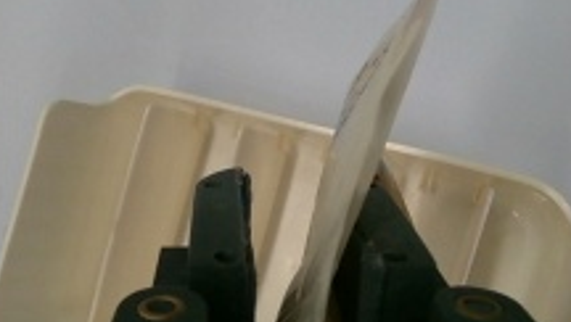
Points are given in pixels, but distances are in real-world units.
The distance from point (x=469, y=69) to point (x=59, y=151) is 8.0 inches.
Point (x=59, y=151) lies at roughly 10.4 inches from the camera.
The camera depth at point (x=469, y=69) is 11.6 inches.
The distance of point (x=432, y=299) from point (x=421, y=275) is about 0.2 inches.
